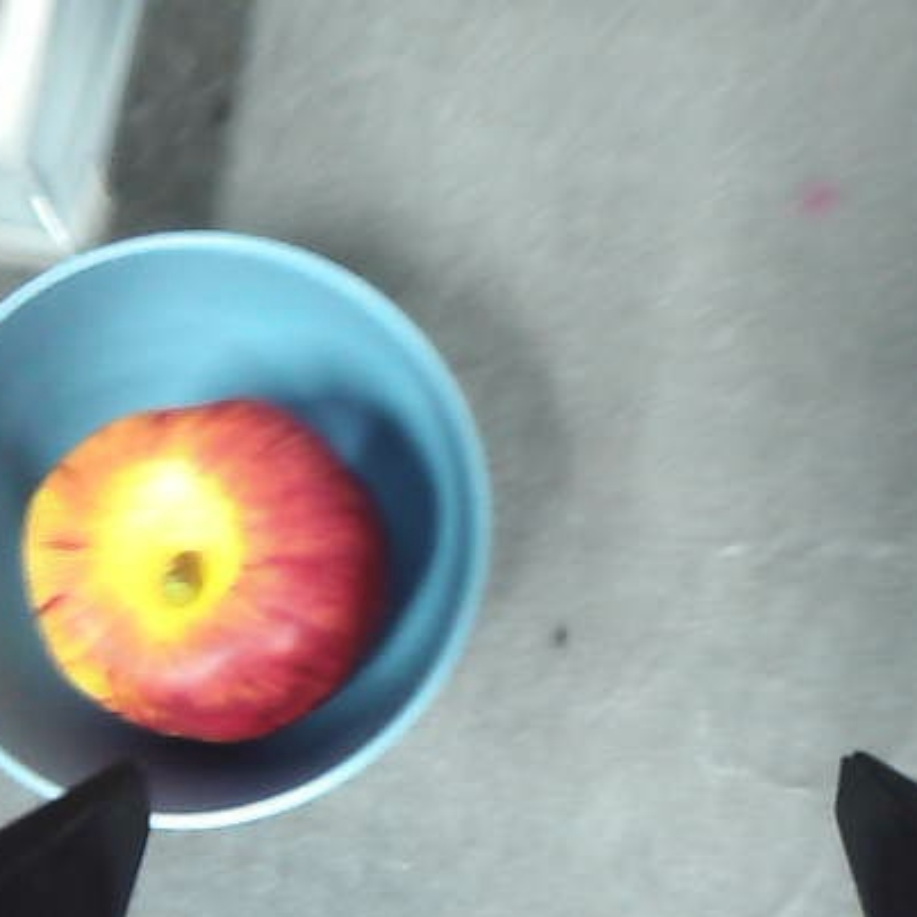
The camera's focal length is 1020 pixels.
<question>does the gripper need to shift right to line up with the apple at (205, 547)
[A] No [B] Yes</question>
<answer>A</answer>
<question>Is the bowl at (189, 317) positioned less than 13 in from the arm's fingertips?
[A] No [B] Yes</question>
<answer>B</answer>
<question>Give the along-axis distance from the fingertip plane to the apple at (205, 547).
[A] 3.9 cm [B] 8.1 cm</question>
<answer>B</answer>
